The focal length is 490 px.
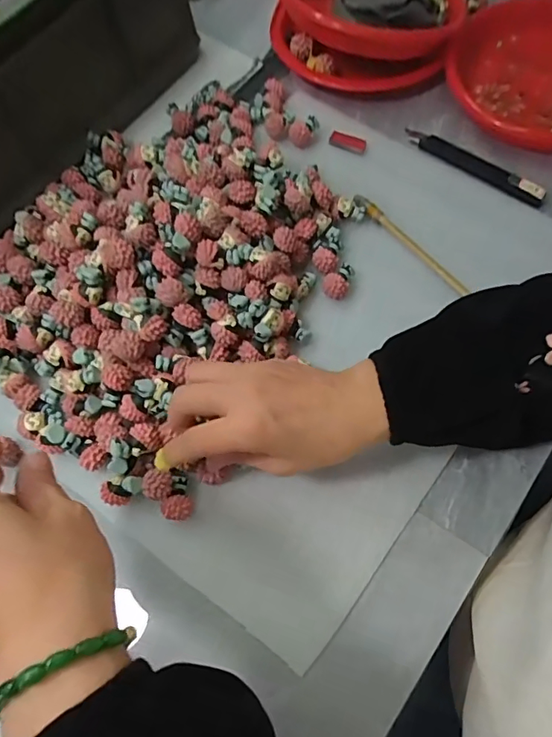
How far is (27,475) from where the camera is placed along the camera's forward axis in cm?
24.3

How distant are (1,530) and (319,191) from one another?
1.079 ft

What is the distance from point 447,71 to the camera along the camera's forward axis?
488 mm

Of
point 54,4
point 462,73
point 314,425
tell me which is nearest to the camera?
point 314,425

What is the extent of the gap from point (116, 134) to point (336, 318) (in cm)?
26.6

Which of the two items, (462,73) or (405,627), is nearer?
(405,627)

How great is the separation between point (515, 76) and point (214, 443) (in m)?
0.478

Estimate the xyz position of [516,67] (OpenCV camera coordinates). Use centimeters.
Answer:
(24.2, -29.0, 50.6)

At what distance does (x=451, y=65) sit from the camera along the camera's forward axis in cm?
48.4

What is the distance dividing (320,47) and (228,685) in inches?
20.79

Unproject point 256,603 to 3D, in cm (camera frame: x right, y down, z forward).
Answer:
(-1.2, 15.8, 30.7)

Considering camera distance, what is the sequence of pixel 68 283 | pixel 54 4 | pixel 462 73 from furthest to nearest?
pixel 462 73, pixel 54 4, pixel 68 283

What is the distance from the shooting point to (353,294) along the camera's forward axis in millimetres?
403

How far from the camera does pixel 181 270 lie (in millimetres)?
376

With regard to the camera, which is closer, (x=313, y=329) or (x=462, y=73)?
(x=313, y=329)

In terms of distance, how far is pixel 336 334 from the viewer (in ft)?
1.280

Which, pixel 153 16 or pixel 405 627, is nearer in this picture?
pixel 405 627

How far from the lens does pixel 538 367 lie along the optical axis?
272mm

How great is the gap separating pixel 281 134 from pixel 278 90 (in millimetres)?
48

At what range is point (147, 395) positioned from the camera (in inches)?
13.52

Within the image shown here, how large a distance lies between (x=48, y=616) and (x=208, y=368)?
0.158 meters

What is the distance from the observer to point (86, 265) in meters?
0.387

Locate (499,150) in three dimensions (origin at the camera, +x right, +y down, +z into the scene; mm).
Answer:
(211, -196, 468)
